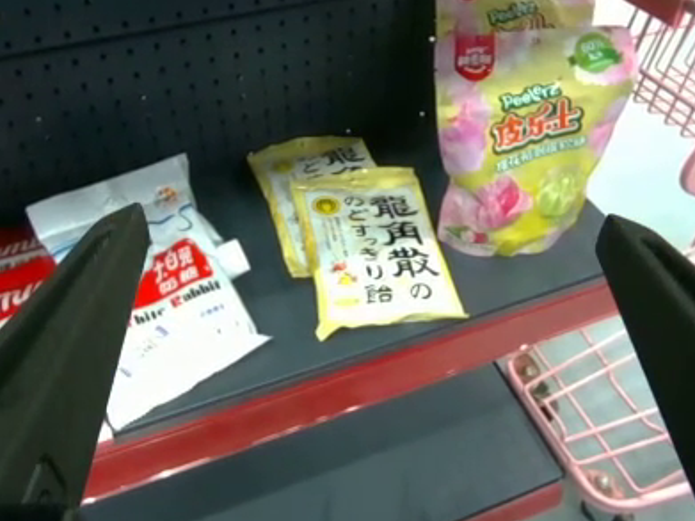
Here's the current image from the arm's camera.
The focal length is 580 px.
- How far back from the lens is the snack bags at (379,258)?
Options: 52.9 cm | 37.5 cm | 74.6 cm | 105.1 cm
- 52.9 cm
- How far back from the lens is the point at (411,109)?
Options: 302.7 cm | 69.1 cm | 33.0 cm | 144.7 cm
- 69.1 cm
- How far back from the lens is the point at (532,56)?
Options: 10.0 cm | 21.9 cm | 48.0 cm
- 48.0 cm
